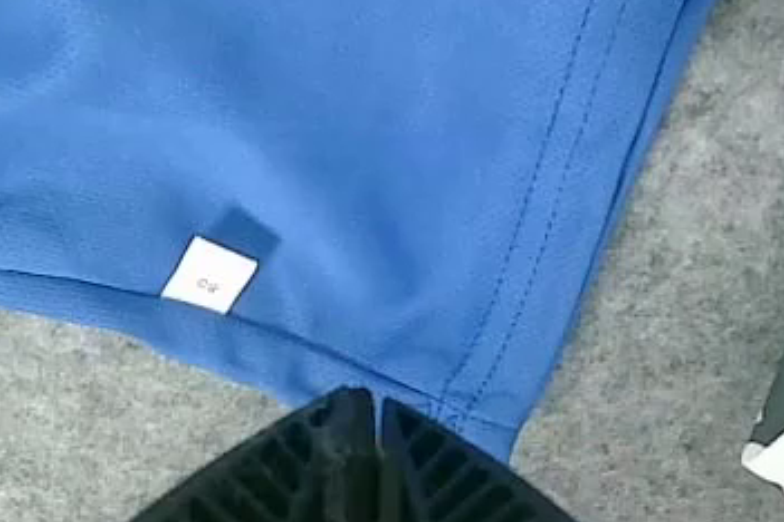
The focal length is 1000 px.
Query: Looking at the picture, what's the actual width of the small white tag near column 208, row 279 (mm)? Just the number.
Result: 14
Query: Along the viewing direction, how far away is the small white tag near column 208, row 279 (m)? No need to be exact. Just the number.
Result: 0.21
